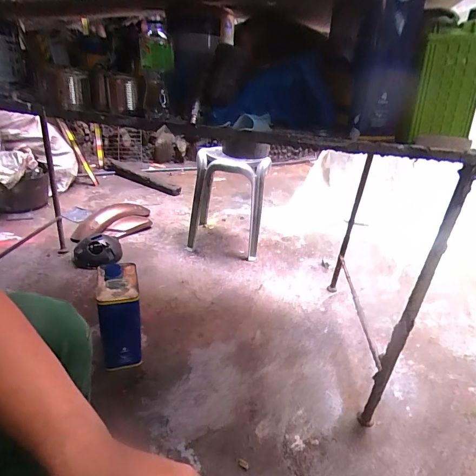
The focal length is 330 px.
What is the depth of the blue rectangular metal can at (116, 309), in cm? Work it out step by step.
Opposite edges: (115, 263), (121, 369)
True span: about 29.0 cm
Span in the image = sqrt((121 - 115)^2 + (369 - 263)^2) = 106 px
Depth = focal length * true span / span in the image = 330 * 29.0 / 106 = 90.3 cm
